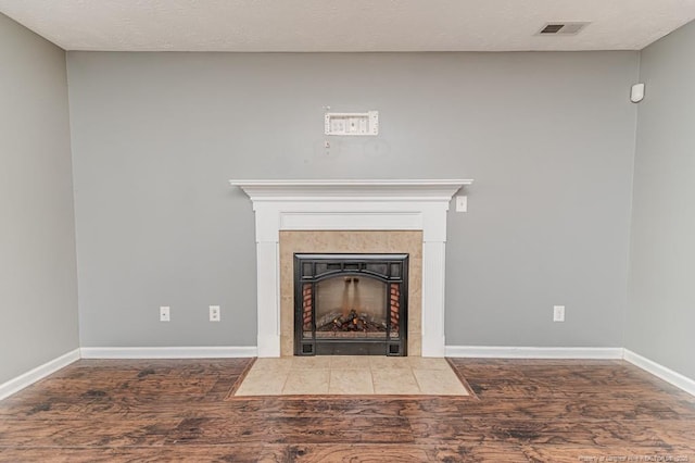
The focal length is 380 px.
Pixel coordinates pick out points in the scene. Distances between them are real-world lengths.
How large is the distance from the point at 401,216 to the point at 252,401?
1.68 m

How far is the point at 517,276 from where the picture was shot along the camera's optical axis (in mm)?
3047

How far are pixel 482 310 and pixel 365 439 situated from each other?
1570 millimetres

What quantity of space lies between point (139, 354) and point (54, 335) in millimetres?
594

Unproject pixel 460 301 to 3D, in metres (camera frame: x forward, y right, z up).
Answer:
(3.07, 0.92, -0.57)

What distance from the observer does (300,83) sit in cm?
296

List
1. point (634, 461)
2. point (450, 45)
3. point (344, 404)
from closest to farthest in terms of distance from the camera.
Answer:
point (634, 461) → point (344, 404) → point (450, 45)

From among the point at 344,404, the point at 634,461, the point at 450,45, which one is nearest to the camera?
the point at 634,461

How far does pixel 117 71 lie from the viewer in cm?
292

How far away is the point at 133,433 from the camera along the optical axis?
2006 millimetres

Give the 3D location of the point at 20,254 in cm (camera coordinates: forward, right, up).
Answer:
(251, -216, -15)

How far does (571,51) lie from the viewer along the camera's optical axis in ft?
9.53

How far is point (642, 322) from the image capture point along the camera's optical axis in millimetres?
2877

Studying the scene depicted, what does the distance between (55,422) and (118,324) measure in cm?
102

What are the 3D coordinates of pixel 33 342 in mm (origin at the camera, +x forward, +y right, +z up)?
(2619, -2167, -767)

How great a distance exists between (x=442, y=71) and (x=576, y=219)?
157 centimetres

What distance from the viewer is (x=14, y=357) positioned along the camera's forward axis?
2.48 meters

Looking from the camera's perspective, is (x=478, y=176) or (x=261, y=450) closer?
(x=261, y=450)

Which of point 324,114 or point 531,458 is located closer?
point 531,458

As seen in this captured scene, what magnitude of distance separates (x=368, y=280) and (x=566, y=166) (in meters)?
1.80

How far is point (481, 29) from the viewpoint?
2.55 m

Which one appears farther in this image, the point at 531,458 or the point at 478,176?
the point at 478,176

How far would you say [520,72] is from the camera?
2.94 m
